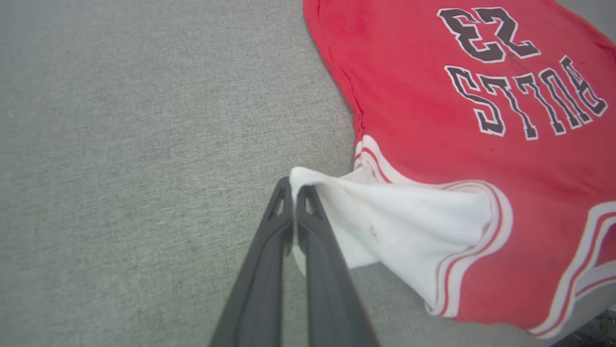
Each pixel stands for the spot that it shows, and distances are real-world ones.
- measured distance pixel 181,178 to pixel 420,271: 15 centimetres.
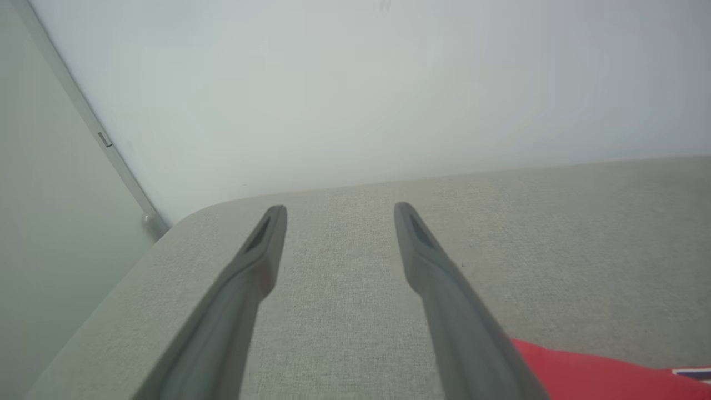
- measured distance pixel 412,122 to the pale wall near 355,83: 14 centimetres.
